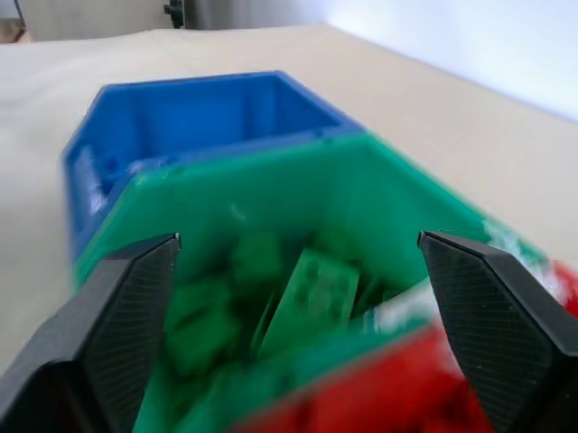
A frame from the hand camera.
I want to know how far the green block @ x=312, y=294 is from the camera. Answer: 0.177 meters
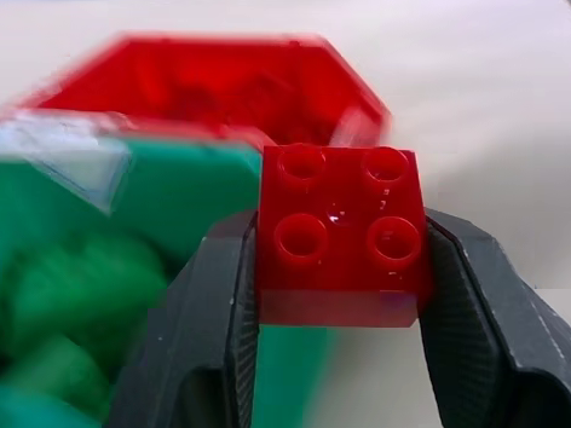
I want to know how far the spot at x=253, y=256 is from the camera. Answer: 0.086 meters
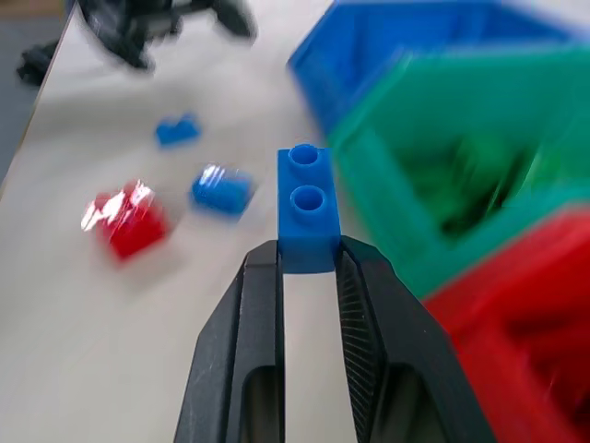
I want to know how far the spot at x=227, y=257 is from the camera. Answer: 0.201 meters
